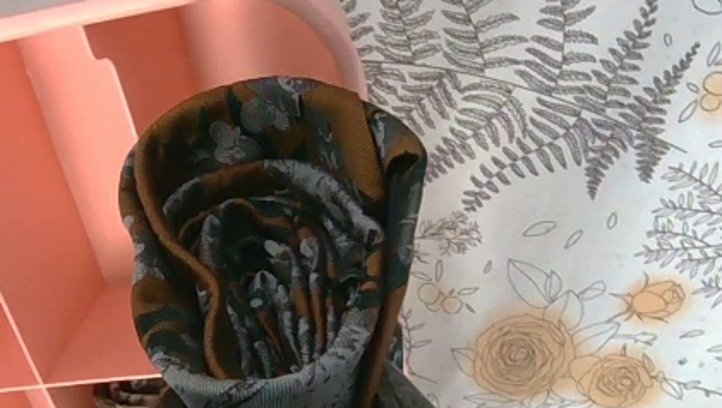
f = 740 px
The surface at (275, 43) is how far from the camera? Roughly is fine. 267 mm
Are the camera and the surface at (165, 211) separated by more than 70 mm? Yep
how far away is the surface at (287, 340) from the surface at (575, 331)
Roughly is fine. 206 mm
